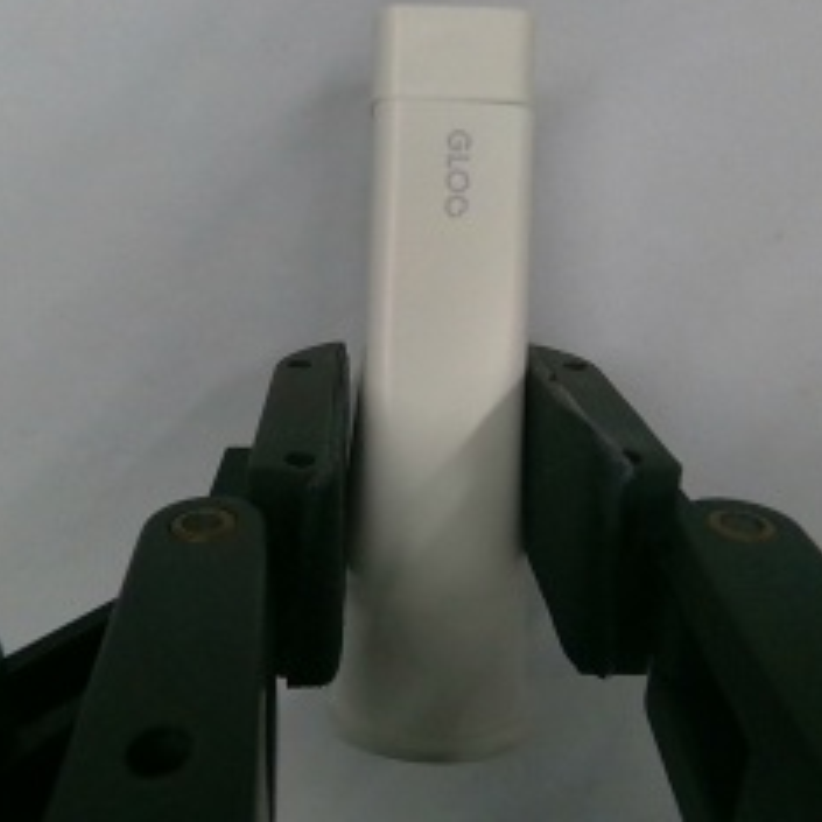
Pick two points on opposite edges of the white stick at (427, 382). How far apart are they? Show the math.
Physical size: about 1.8 cm
Endpoints: (363, 379), (524, 388)
Size in pixels = sqrt((524 - 363)^2 + (388 - 379)^2) = 161 px
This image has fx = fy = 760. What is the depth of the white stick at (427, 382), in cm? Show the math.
Distance = focal length * physical size / size in pixels = 760 * 1.8 / 161 = 8.5 cm
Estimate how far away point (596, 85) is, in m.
0.107
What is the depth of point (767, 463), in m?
0.107
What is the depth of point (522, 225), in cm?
8.3
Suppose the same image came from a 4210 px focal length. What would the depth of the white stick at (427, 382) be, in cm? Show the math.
Distance = focal length * physical size / size in pixels = 4210 * 1.8 / 161 = 47.1 cm
